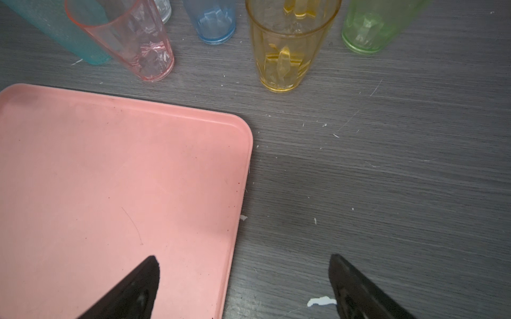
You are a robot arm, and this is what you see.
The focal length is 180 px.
Does the salmon-pink tray at [123, 175] lie within 9 centimetres of the gripper's fingertips in a direct line? Answer in JSON.
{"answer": false}
Which horizontal direction in the frame should the gripper slide to line up with the short pink faceted tumbler at [123, 24]? Answer in JSON.
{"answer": "left"}
In the displayed image, does the short pink faceted tumbler at [123, 24] lie down or up relative to the salmon-pink tray at [123, 175]? Answer in JSON.
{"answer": "up"}
